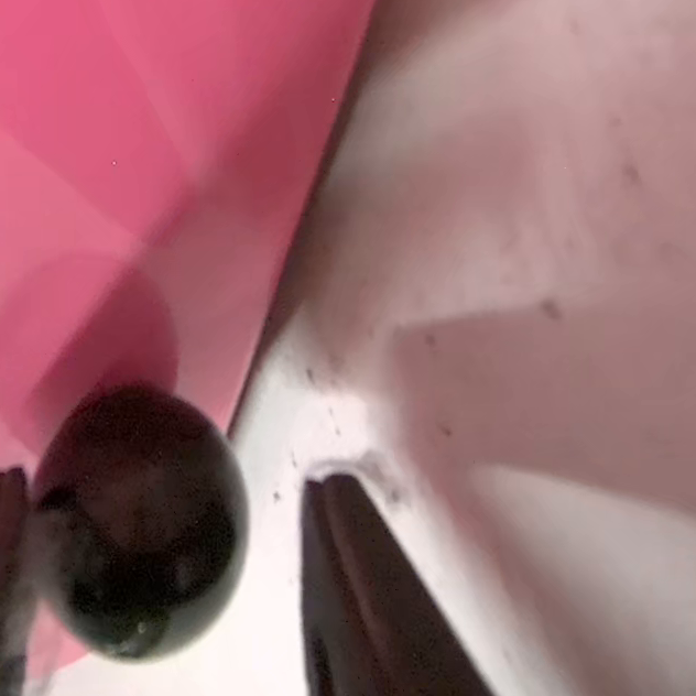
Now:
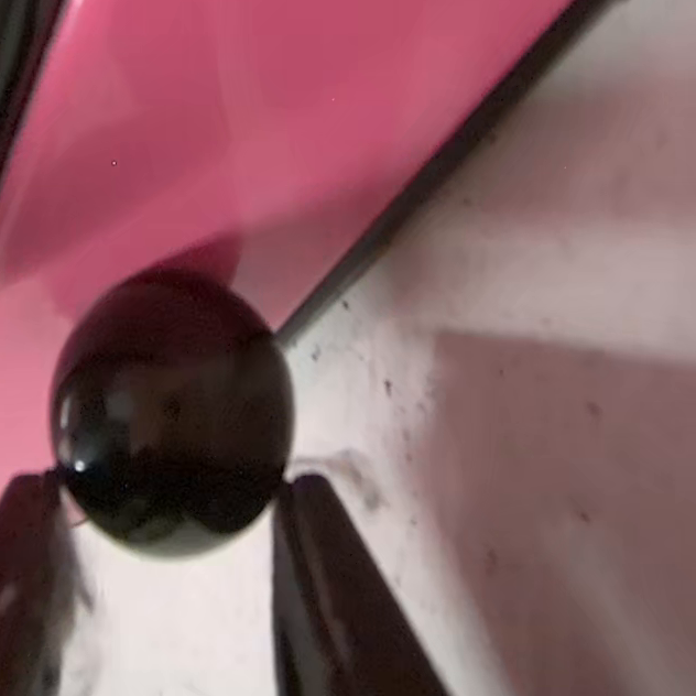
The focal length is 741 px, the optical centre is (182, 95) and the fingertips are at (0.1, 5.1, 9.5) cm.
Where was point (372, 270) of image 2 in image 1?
[295, 319]
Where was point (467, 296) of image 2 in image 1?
[387, 307]
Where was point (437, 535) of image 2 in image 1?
[447, 507]
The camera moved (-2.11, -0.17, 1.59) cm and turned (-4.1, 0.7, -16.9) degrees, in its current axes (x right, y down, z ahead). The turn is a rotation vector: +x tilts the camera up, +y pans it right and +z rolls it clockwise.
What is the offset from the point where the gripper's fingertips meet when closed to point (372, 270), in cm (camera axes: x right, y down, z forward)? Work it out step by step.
Match in image 1: (295, 319)
Lens distortion: small
Without the rotation = (295, 319) rotated by (4.1, -0.7, 16.9) degrees = (223, 284)
Disparity in x = 223 - 372 = -149 px
Pixels from centre = 223 - 182 = 41 px
Depth = (focal length × move right - pixels from centre × move ahead) / disparity = (741 × (-2.11) - 41 × 1.59) / (-149) = (-1563.51 - 65.19) / (-149) = -1628.7 / (-149) = 10.9 cm
Right of the camera ≈ 2.8 cm
Down from the camera ≈ 2.4 cm
Offset = (right, down, depth) - fingertips = (2.8, 2.4, 10.9) - (0.1, 5.1, 9.5) = (2.7, -2.7, 1.4) cm
Between the fingers? no
